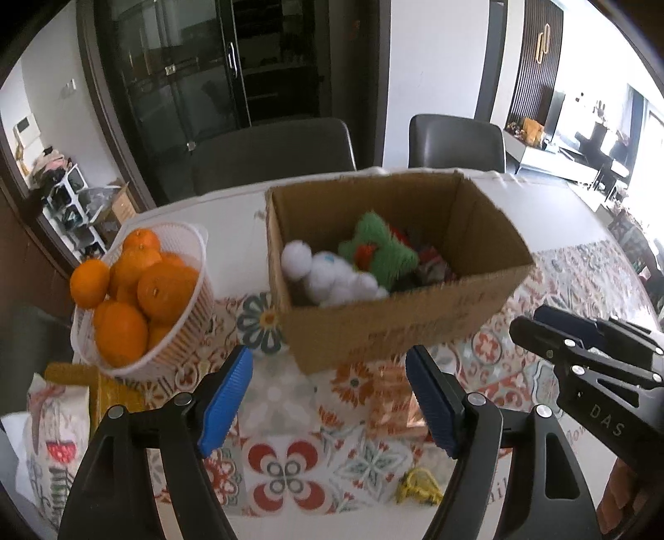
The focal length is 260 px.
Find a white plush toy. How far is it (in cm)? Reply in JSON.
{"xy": [332, 274], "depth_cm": 24.9}
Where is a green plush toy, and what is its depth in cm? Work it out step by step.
Pixel: (382, 249)
Edge pixels: (354, 231), (408, 274)
Apparent size = sqrt((408 - 354)^2 + (274 - 231)^2) = 69 px
Physical size ≈ 7.4 cm
Distance = focal length * physical size / apparent size = 260 * 7.4 / 69 = 27.9 cm
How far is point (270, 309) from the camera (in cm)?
33.3
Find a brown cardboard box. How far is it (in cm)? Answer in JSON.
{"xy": [415, 324], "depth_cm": 20.7}
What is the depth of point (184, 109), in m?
0.969
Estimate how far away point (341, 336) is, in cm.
19.7
